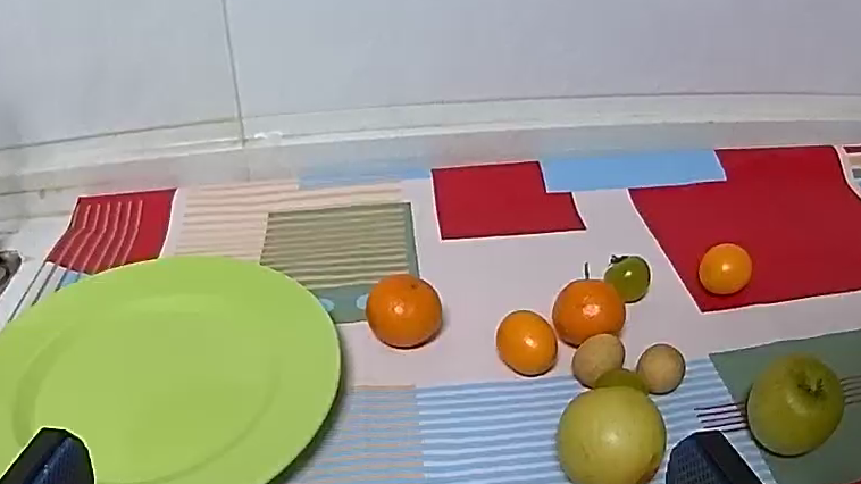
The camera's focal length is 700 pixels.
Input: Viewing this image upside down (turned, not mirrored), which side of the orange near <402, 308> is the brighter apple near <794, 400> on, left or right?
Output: Left.
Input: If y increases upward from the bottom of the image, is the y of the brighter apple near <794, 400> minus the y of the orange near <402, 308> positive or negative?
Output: Negative.
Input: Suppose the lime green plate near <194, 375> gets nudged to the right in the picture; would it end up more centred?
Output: Yes.
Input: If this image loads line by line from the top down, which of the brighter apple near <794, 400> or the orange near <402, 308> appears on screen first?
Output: The orange.
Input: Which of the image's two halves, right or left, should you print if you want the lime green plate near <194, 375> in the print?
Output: Left.
